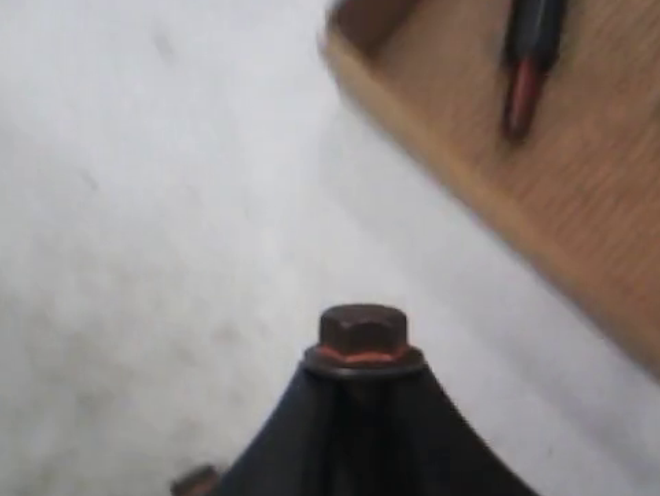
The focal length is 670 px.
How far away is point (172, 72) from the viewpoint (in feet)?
0.705

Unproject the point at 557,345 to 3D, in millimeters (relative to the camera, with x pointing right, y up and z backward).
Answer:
(69, -29, -203)

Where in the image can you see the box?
(527,231)

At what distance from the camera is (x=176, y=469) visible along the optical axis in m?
0.211

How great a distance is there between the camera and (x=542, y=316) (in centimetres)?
20.3

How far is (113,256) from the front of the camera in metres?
0.215

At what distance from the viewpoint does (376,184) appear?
0.686 ft

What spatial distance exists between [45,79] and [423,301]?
0.453 feet

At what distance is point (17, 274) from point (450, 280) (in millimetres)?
135

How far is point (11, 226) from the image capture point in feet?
0.716

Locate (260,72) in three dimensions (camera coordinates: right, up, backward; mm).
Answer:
(-22, 56, -213)

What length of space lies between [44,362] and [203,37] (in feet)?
0.369

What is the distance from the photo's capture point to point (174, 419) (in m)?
0.212

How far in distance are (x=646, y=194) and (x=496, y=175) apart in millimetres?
46

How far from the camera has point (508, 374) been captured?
20.4cm

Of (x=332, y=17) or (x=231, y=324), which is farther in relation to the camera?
(x=231, y=324)

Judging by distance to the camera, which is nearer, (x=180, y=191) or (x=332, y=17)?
(x=332, y=17)

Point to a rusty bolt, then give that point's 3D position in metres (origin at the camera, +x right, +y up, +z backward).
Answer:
(362, 331), at (0.005, -0.013, -0.106)

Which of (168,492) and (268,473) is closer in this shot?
(268,473)
